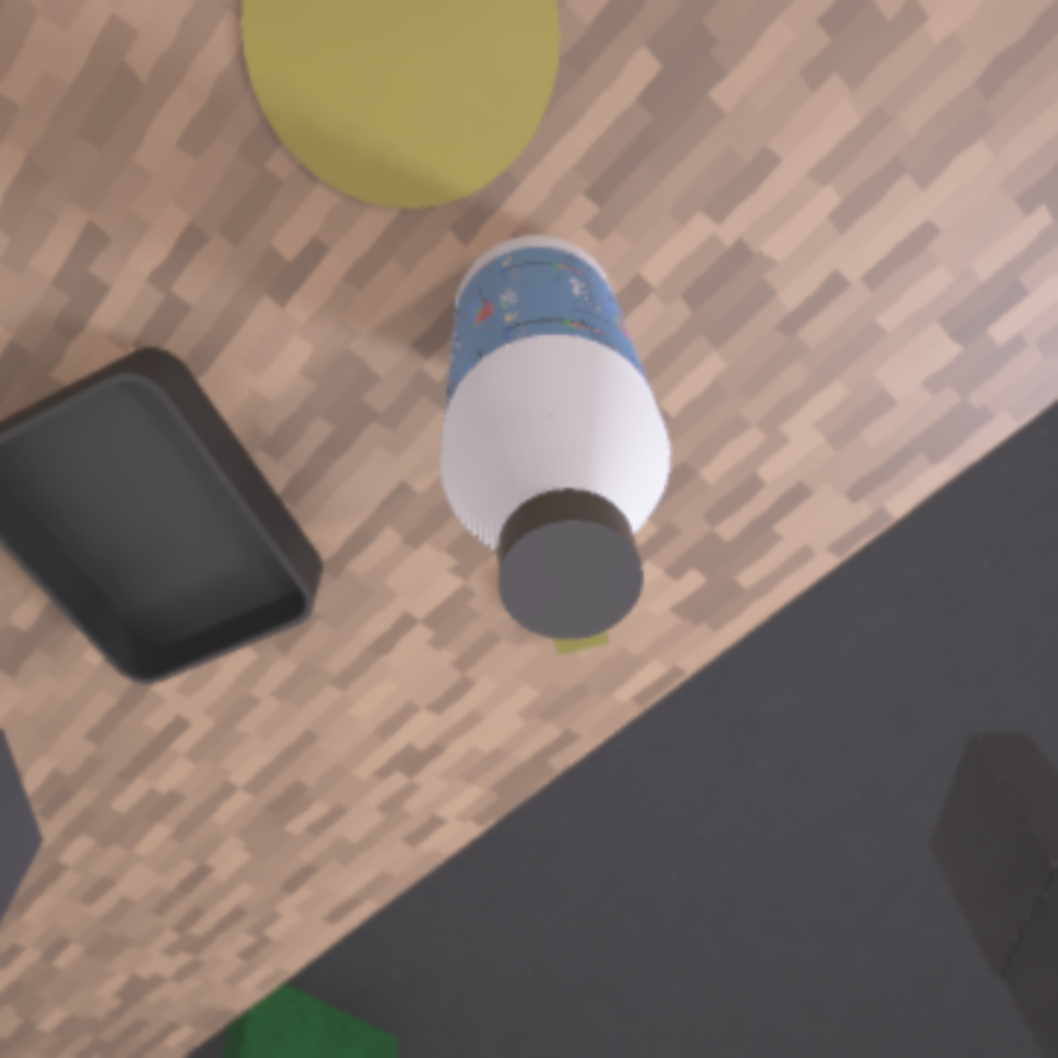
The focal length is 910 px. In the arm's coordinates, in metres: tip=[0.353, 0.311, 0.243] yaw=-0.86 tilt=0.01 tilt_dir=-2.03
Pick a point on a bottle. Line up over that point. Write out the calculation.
Bottle: pixel (551, 436)
Going straight down, the gripper lands at: (486, 223)
Offset right in the image ≈ 0.014 m
Offset up in the image ≈ -0.015 m
Image right, in the arm's axes = (cos(yaw), sin(yaw)) = (cos(-0.86), sin(-0.86)) = (0.652, -0.758)
Image up, in the arm's axes = (-sin(yaw), cos(yaw)) = (0.758, 0.652)
Move = offset right · image right + offset up · image up = 0.014 · (0.652, -0.758) + (-0.015) · (0.758, 0.652) = (-0.002, -0.020) m
Target = tip + move = (0.353, 0.311) + (-0.002, -0.020) = (0.351, 0.291) m
Length of the move = √((-0.002)² + (-0.020)²) = 0.02010 m
Lined up already (within 0.02 m)? 0.02010 ≥ 0.02, so no
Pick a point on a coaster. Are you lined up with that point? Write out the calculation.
Coaster: pixel (404, 89)
Going straight down, the gripper lands at: (486, 223)
Offset right in the image ≈ -0.026 m
Offset up in the image ≈ 0.041 m
Image right, in the arm's axes = (cos(yaw), sin(yaw)) = (cos(-0.86), sin(-0.86)) = (0.652, -0.758)
Image up, in the arm's axes = (-sin(yaw), cos(yaw)) = (0.758, 0.652)
Move = offset right · image right + offset up · image up = -0.026 · (0.652, -0.758) + 0.041 · (0.758, 0.652) = (0.014, 0.046) m
Target = tip + move = (0.353, 0.311) + (0.014, 0.046) = (0.367, 0.357) m
Length of the move = √(0.014² + 0.046²) = 0.048 m
Lined up (within 0.02 m)? 0.048 ≥ 0.02, so no
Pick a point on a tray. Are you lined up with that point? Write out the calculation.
Tray: pixel (142, 518)
Going straight down, the gripper lands at: (486, 223)
Offset right in the image ≈ -0.139 m
Offset up in the image ≈ -0.117 m
Image right, in the arm's axes = (cos(yaw), sin(yaw)) = (cos(-0.86), sin(-0.86)) = (0.652, -0.758)
Image up, in the arm's axes = (-sin(yaw), cos(yaw)) = (0.758, 0.652)
Move = offset right · image right + offset up · image up = -0.139 · (0.652, -0.758) + (-0.117) · (0.758, 0.652) = (-0.179, 0.029) m
Target = tip + move = (0.353, 0.311) + (-0.179, 0.029) = (0.174, 0.340) m
Length of the move = √((-0.179)² + 0.029²) = 0.181 m
Lined up (within 0.02 m)? 0.181 ≥ 0.02, so no
